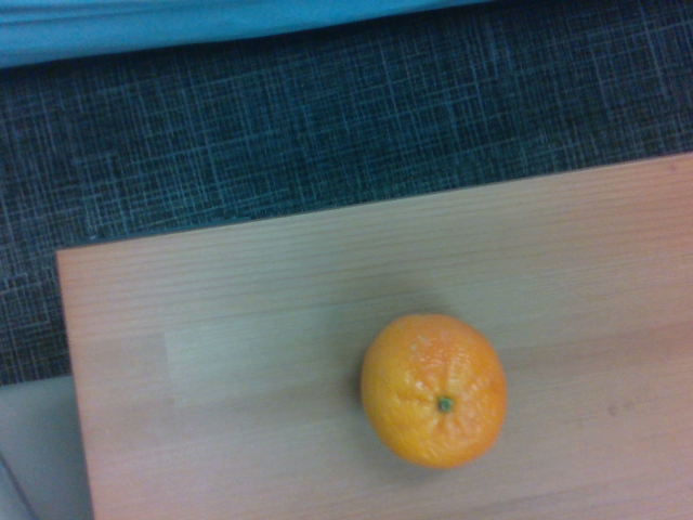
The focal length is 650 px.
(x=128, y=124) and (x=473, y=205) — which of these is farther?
(x=128, y=124)

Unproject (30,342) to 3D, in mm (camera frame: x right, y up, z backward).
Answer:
(-335, -95, -701)

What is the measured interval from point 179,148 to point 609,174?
527 mm

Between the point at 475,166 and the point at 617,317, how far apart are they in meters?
0.461

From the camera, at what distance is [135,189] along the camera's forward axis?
706 millimetres

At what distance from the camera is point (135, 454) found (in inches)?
10.50

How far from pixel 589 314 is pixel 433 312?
6.5 centimetres

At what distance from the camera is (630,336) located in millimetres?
274

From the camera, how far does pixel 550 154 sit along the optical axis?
0.721m

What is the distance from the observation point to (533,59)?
724 millimetres

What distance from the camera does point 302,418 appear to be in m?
0.269

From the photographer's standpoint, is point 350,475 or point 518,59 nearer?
point 350,475

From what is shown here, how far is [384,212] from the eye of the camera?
27.3 centimetres

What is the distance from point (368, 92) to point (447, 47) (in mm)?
100

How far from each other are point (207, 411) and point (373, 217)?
0.342 feet

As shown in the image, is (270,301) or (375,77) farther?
(375,77)

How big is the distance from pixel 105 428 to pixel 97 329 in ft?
0.130

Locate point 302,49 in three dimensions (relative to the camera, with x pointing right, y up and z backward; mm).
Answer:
(-49, 220, -713)

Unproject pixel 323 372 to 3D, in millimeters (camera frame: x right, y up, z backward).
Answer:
(-10, -49, -270)

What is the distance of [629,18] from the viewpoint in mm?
730

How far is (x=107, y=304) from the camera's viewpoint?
269 millimetres
